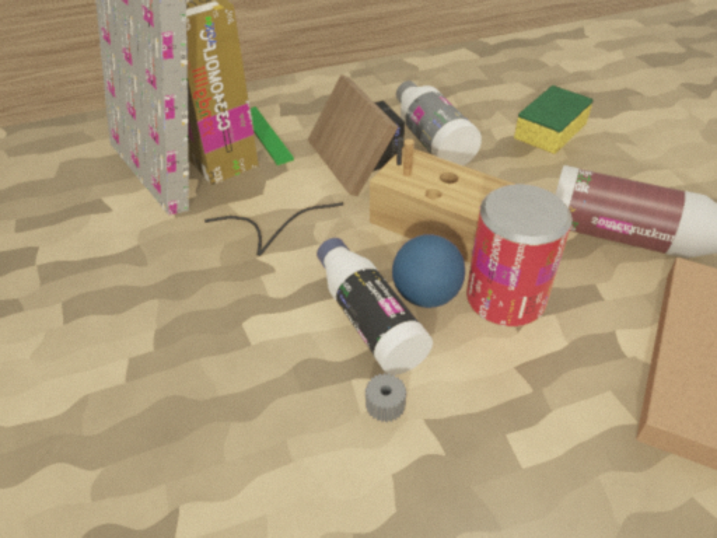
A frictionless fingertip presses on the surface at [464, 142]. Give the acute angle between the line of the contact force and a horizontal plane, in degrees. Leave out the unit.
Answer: 0
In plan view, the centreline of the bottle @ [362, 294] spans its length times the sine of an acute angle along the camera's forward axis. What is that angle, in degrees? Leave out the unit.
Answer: 62
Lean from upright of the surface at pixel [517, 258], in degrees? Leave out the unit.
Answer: 0
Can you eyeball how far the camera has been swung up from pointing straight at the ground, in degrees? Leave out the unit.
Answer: 44
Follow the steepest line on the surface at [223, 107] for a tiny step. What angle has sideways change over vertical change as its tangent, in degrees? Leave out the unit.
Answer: 0
